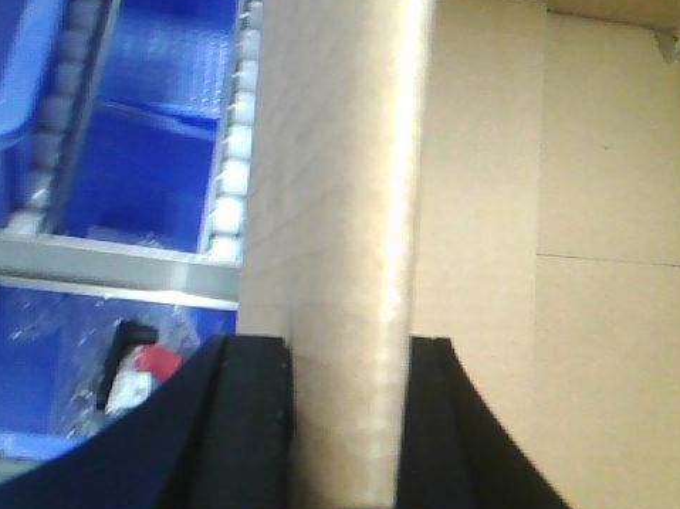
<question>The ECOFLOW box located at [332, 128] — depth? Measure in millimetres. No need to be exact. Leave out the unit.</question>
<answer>97</answer>
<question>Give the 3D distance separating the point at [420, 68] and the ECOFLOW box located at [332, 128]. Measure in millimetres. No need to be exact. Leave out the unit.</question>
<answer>15</answer>
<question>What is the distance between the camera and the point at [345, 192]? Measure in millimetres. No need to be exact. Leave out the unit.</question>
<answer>92</answer>
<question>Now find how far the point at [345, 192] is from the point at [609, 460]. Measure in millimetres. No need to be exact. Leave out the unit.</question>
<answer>314</answer>
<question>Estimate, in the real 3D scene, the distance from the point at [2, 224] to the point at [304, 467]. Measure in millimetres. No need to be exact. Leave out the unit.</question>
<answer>471</answer>
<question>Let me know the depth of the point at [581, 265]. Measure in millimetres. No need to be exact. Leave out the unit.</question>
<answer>356</answer>
